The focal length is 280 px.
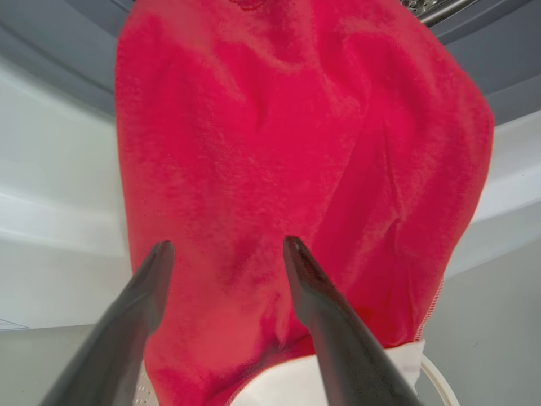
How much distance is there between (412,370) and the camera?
184 mm

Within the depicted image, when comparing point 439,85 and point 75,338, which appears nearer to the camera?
point 439,85

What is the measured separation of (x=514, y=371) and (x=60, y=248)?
61.6 centimetres

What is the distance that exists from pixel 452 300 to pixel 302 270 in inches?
19.87

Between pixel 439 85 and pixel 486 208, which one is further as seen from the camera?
pixel 486 208

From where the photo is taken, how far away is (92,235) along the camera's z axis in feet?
0.43

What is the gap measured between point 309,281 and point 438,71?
9.9 cm

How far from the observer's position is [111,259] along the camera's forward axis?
0.15m

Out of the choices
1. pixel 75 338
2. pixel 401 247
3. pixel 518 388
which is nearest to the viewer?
pixel 401 247

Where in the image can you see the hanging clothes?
[293,124]

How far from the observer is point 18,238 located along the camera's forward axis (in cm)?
11.3

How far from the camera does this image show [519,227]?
25.2cm

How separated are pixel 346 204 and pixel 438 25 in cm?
11.4

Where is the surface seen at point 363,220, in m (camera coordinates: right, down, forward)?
(0.049, 0.009, 0.155)

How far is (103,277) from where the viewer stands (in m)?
0.17

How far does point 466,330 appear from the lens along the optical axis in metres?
0.46

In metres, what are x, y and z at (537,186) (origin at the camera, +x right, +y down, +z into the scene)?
(0.165, -0.010, 0.185)

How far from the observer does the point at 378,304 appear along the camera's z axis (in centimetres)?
18.7
